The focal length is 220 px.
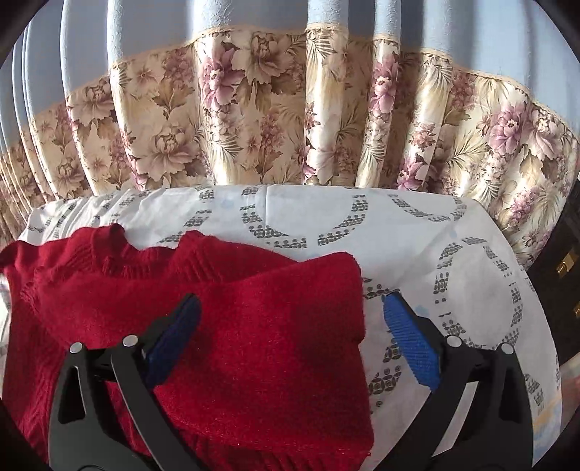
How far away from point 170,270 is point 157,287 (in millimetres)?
27

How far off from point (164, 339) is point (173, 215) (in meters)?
0.230

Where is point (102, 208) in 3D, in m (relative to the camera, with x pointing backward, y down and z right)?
(-0.278, -0.040, -0.321)

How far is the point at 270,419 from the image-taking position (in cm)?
8.5

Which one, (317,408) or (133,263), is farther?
(133,263)

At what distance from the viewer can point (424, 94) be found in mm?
311

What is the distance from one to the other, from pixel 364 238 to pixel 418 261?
0.065 metres

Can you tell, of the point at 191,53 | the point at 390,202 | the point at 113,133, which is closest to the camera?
the point at 390,202

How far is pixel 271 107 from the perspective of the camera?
44.8 cm

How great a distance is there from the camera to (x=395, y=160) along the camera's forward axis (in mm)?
445

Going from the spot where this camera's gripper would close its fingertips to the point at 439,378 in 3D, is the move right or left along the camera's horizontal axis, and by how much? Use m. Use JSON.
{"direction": "right", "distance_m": 0.048}

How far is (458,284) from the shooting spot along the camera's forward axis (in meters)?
0.184

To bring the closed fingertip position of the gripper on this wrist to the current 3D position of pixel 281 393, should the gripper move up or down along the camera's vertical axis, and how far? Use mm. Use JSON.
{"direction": "down", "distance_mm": 49}

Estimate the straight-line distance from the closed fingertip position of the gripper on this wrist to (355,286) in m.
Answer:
0.047

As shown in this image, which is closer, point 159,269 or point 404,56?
point 159,269

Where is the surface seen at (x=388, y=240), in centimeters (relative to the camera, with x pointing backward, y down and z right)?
(-23.1, 0.9, 10.8)

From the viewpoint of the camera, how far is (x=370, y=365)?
14.0 centimetres

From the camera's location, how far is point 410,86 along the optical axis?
1.100 ft

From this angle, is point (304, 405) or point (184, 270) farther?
point (184, 270)

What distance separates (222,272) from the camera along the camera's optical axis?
18.1cm

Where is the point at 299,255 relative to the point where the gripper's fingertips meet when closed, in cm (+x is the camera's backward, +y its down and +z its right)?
(-9.0, -1.3, 0.7)

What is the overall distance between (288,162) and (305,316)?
0.486 metres

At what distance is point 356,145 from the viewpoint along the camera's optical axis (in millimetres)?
486

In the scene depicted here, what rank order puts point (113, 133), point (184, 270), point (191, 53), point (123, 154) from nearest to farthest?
point (184, 270)
point (191, 53)
point (113, 133)
point (123, 154)

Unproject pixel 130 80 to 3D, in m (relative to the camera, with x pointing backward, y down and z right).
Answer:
(-0.290, -0.313, -0.332)

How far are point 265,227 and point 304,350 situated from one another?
0.515 feet

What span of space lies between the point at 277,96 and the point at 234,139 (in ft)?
0.515
